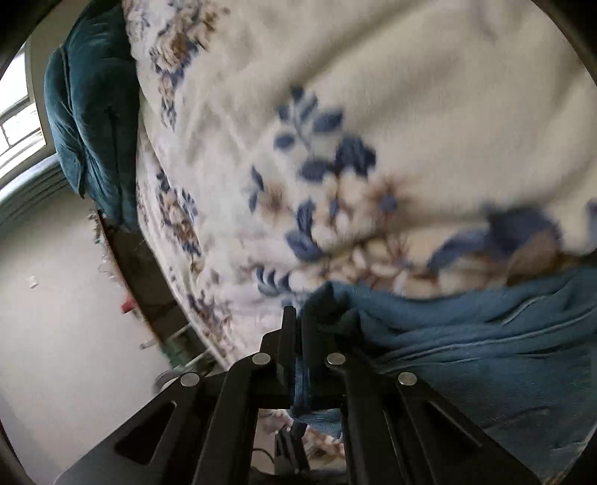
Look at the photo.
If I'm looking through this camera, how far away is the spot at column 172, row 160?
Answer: 30.5 cm
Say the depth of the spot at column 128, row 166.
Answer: 48.5 cm
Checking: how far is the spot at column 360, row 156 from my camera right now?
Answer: 12.8 cm
